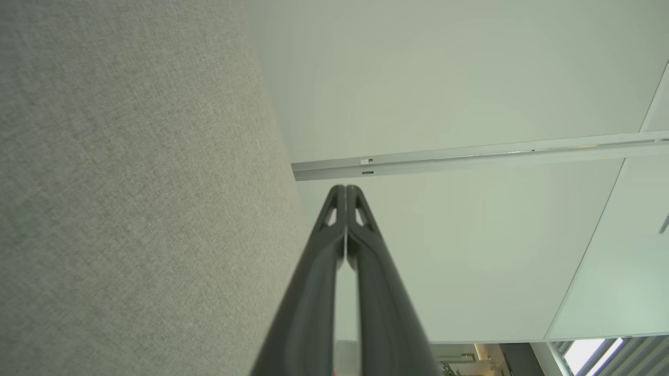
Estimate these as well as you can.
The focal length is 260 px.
Let me know whether the spot at pixel (544,120) is farther from the camera than 20 inches.
yes
What's the camera depth reading for the spot at pixel (161,123)?
6.8 inches
Depth of the spot at pixel (600,116) minus depth of the spot at pixel (148,200)?
17.3 inches
